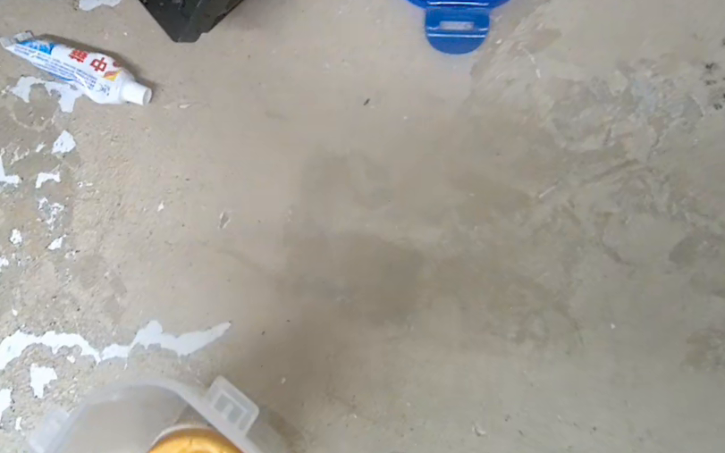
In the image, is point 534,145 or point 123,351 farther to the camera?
point 534,145

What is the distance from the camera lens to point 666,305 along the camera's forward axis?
0.34m

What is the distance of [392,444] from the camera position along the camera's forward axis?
0.32m

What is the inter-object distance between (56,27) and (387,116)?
218mm

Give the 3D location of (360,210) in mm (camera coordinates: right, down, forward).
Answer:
(-4, -9, 338)

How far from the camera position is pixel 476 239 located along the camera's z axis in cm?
33.9

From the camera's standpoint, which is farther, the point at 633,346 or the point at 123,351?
the point at 633,346

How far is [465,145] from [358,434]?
150 mm

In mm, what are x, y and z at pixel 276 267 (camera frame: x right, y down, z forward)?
(-48, 20, 328)

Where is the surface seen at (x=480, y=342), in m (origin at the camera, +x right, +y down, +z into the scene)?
(0.051, 0.050, 0.329)

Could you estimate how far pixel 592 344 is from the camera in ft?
1.09

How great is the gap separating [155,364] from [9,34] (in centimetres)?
22.6

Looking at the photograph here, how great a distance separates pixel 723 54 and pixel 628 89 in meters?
0.05

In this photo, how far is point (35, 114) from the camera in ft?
1.10

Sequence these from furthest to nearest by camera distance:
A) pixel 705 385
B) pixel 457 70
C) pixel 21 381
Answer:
1. pixel 457 70
2. pixel 705 385
3. pixel 21 381

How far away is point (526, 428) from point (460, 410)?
0.03 metres

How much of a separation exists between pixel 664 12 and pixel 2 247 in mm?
390

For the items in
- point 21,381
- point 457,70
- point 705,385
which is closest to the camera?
point 21,381

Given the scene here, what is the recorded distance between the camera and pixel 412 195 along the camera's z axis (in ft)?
1.12

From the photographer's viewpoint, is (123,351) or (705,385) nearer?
(123,351)

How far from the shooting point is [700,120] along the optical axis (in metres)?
0.36

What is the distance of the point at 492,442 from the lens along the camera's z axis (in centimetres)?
31.9

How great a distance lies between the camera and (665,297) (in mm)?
340
